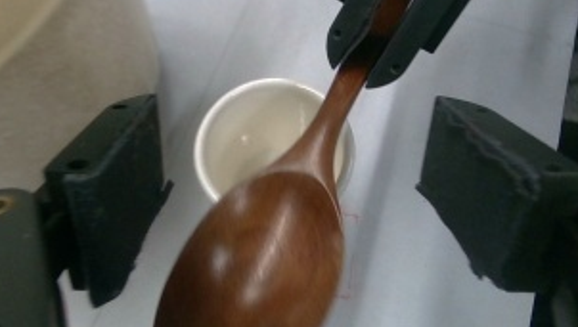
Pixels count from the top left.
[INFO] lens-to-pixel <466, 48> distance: 25.9 cm
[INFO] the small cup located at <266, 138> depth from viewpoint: 19.1 cm
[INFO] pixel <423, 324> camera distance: 20.6 cm
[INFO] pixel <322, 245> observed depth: 10.1 cm
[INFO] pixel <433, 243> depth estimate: 22.0 cm
